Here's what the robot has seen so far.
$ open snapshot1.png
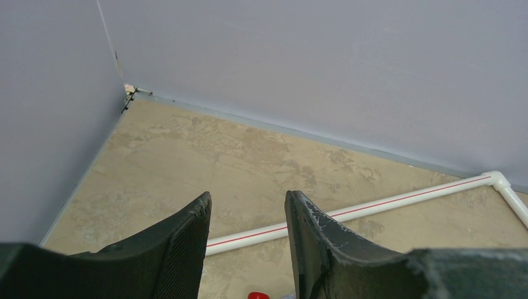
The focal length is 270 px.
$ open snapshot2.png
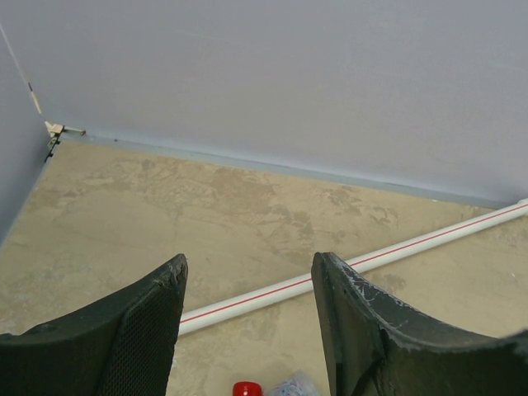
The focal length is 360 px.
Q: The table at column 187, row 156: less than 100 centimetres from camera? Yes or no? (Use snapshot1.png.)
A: yes
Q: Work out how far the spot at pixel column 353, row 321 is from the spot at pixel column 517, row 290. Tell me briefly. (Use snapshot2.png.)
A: About 65.7 centimetres.
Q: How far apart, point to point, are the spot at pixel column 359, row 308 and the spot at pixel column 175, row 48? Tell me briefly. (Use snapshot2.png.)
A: They're about 48.1 centimetres apart.
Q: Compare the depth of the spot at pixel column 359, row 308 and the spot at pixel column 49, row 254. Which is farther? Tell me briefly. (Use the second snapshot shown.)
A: That would be the spot at pixel column 49, row 254.
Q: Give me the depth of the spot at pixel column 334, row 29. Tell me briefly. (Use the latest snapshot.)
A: Around 44.5 centimetres.
